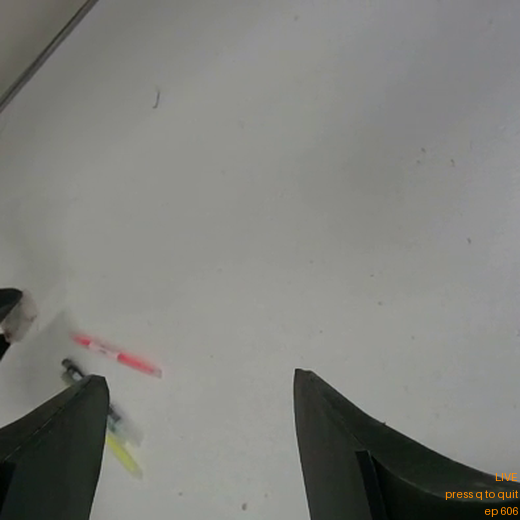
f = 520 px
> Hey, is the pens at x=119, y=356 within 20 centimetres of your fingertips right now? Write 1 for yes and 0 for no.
0
